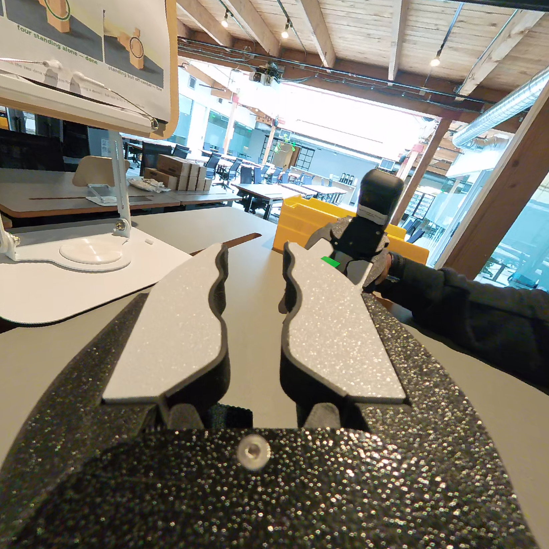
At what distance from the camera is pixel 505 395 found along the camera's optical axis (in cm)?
34.1

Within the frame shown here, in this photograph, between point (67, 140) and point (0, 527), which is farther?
point (67, 140)

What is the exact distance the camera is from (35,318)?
0.653ft

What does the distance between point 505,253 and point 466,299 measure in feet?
17.33

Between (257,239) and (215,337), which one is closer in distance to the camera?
(215,337)

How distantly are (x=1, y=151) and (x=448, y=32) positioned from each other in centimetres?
519.9

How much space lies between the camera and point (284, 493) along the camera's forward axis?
4.6 cm

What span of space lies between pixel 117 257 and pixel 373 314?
0.31m

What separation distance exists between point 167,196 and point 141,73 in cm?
215.5

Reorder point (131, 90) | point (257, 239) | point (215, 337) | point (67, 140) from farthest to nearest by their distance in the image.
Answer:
1. point (67, 140)
2. point (257, 239)
3. point (131, 90)
4. point (215, 337)

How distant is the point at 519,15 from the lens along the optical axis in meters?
2.88

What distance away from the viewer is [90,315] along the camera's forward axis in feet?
0.74

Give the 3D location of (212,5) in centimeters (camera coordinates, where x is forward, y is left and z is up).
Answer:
(468.1, 112.9, 484.8)

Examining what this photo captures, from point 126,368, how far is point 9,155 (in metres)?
2.60

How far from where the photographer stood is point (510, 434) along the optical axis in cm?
27.8

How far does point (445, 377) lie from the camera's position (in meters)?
0.07

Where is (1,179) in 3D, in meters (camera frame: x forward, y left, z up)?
(1.461, 1.607, 0.559)

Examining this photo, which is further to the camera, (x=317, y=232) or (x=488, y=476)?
(x=317, y=232)

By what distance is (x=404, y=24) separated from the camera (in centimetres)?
380.0

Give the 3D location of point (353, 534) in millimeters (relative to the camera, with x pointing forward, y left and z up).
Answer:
(43, -12, -39)

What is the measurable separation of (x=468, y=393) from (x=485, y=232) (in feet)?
5.31

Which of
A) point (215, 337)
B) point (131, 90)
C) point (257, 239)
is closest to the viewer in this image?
point (215, 337)

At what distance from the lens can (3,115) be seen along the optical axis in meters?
2.79
